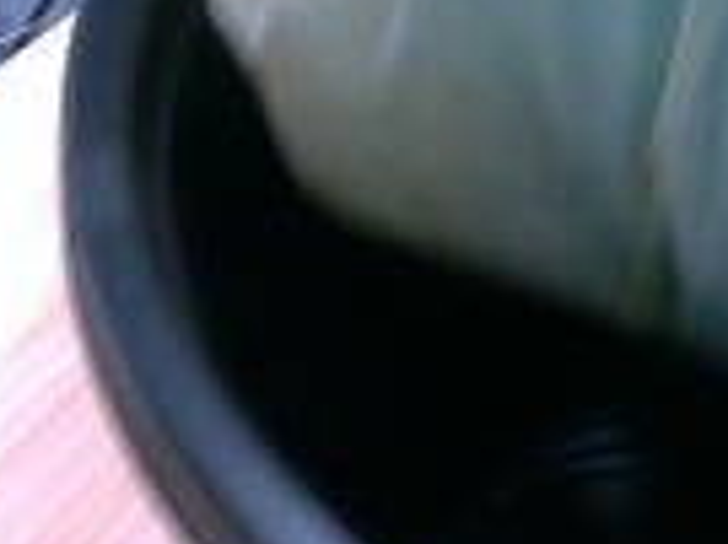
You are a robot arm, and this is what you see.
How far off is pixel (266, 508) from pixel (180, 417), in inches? 0.6 in
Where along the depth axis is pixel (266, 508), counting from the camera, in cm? 11.6 cm
